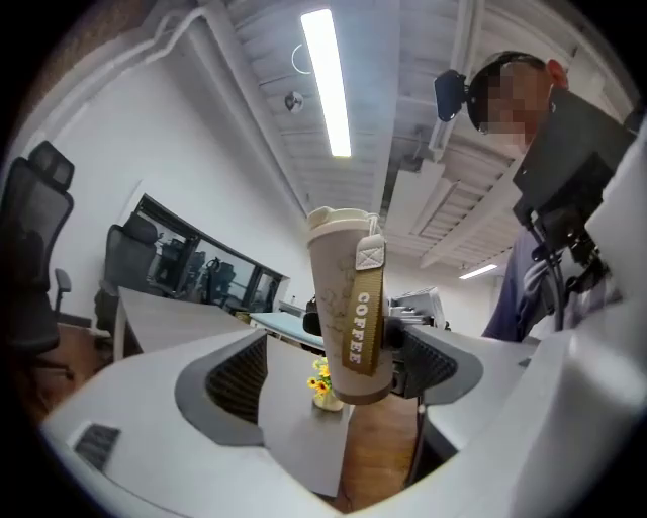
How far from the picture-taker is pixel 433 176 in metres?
1.443

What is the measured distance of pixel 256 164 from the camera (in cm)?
203.0

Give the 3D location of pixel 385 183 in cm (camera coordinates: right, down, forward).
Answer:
(74.7, -106.0, 218.8)

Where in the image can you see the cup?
(349, 304)

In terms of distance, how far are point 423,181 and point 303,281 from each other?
157.45 inches

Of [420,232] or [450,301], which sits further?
[450,301]

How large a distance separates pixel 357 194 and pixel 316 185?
30.33 inches

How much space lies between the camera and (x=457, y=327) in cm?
355.5

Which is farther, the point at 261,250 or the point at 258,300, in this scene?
the point at 258,300

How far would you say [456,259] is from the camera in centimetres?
373.3

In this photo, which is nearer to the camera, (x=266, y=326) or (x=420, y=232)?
(x=266, y=326)

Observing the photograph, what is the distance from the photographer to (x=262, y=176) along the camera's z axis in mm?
2238

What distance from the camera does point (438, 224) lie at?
8.740ft

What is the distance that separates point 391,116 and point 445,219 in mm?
2168

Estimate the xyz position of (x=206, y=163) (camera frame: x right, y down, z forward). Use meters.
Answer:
(-1.514, -1.027, 1.289)

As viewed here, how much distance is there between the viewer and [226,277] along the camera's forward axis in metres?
2.345

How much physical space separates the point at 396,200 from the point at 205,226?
2552 millimetres

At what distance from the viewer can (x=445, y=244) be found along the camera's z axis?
287.8cm
